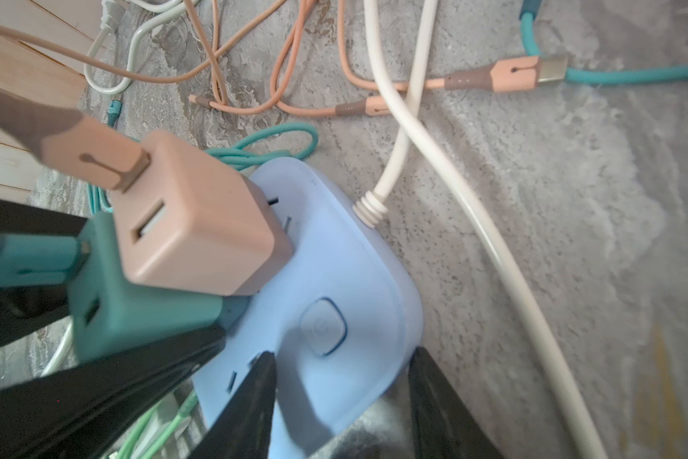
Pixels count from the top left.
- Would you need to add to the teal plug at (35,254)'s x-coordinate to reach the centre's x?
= yes
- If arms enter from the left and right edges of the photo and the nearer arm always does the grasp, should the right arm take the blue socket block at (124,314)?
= no
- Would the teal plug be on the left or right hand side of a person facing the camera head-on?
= right
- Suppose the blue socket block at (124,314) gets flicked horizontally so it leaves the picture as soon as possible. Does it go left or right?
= left
